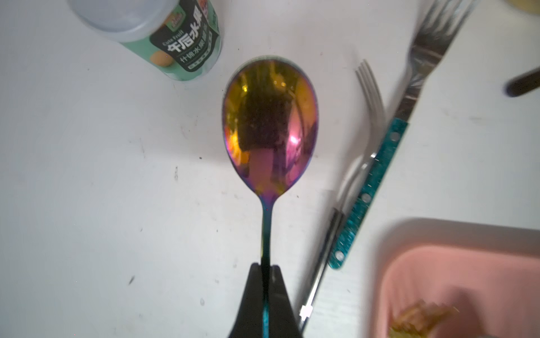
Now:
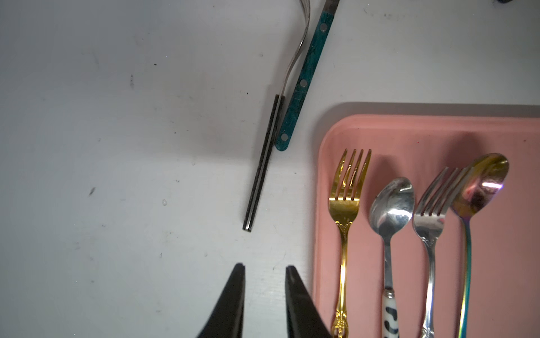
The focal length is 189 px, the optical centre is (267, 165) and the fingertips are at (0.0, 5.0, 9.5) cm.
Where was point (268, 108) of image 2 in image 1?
[321, 218]
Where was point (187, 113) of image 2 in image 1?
[231, 212]
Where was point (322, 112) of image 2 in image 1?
[385, 226]
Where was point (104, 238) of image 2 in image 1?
[140, 329]
